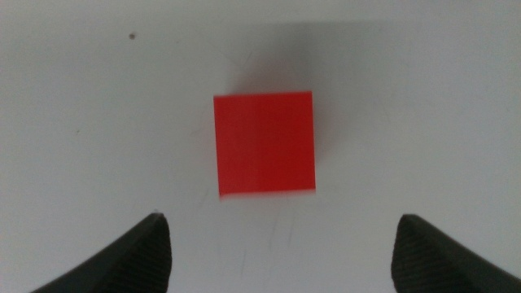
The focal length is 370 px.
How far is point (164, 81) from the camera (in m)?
0.231
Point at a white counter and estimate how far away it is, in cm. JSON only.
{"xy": [97, 122], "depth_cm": 23.3}
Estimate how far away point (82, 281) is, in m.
0.078
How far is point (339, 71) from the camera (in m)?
0.232
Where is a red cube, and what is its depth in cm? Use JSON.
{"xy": [264, 144], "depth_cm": 17.4}
